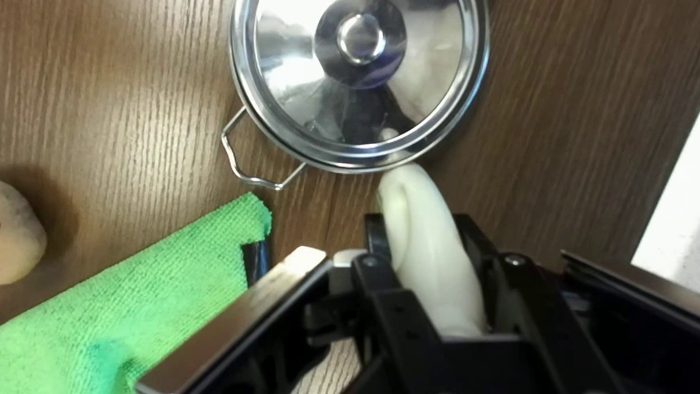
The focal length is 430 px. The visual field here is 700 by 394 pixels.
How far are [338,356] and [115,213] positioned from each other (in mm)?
141

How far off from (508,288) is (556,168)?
122 millimetres

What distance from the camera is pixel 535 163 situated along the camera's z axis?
0.690ft

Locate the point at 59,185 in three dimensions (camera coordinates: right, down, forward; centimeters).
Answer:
(-14.6, -0.6, 21.5)

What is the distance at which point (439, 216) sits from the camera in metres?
0.157

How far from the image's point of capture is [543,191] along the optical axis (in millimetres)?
214

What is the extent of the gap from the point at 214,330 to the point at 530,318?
0.232ft

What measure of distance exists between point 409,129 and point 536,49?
3.06 inches

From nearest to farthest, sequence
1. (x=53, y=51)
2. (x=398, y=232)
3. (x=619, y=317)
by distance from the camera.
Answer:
(x=619, y=317) < (x=398, y=232) < (x=53, y=51)

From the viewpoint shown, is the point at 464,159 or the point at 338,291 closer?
the point at 338,291

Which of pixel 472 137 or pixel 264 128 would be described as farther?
pixel 472 137

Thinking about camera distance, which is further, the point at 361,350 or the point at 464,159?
the point at 464,159

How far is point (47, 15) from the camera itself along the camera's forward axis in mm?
195

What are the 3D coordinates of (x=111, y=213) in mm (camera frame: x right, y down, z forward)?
(-122, 8, 218)

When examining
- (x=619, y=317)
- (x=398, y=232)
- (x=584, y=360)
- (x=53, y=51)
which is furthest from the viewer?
(x=53, y=51)

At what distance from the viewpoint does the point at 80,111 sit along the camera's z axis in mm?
206

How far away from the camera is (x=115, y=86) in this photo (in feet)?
0.665

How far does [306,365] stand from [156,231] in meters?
0.140

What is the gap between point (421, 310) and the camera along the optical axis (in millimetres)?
97

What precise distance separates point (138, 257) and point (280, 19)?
0.132 metres

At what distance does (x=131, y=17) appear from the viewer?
0.640ft

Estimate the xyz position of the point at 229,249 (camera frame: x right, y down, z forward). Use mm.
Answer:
(-59, 26, 208)

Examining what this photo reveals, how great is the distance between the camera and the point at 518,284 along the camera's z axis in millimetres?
113
